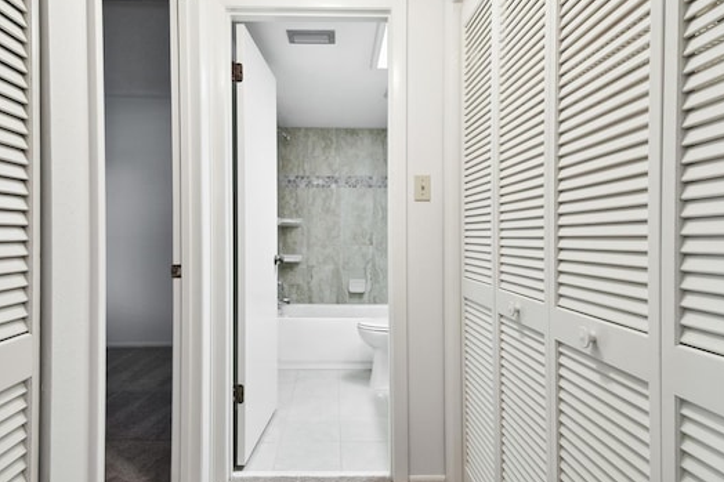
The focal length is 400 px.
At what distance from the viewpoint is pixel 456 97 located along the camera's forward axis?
1704 millimetres

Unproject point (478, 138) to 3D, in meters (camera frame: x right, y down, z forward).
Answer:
(0.43, -0.39, 1.52)

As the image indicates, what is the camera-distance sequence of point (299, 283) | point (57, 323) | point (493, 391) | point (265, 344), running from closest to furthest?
1. point (57, 323)
2. point (493, 391)
3. point (265, 344)
4. point (299, 283)

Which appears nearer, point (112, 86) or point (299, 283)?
point (112, 86)

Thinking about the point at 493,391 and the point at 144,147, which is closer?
the point at 493,391

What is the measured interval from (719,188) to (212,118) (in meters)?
1.67

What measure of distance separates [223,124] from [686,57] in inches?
61.4

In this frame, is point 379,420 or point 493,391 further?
point 379,420

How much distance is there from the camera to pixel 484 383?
1489mm

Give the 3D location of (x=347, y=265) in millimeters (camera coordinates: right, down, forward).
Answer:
(-167, 262, 4290)

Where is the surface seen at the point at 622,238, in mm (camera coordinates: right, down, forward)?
(481, -6, 772)

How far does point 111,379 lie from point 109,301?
1243 mm

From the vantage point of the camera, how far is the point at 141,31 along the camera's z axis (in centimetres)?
255

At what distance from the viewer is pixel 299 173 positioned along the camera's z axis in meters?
4.25

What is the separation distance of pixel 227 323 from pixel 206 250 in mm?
336

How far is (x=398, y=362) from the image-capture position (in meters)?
1.75

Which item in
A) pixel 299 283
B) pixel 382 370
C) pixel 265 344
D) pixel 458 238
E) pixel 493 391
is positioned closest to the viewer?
pixel 493 391

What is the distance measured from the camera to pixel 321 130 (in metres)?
4.26

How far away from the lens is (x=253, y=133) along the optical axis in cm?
198

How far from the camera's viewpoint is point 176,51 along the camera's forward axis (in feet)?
5.15

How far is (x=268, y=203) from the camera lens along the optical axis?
7.41 feet

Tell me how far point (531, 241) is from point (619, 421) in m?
0.48

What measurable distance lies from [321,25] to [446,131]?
0.98 metres
